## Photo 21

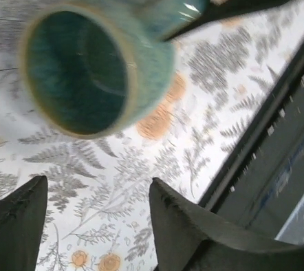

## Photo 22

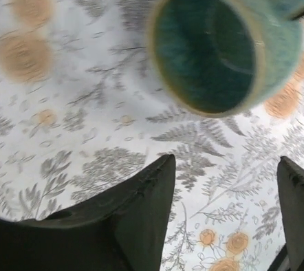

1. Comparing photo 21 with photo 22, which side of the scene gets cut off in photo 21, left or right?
left
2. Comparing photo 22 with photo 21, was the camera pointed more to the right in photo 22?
no
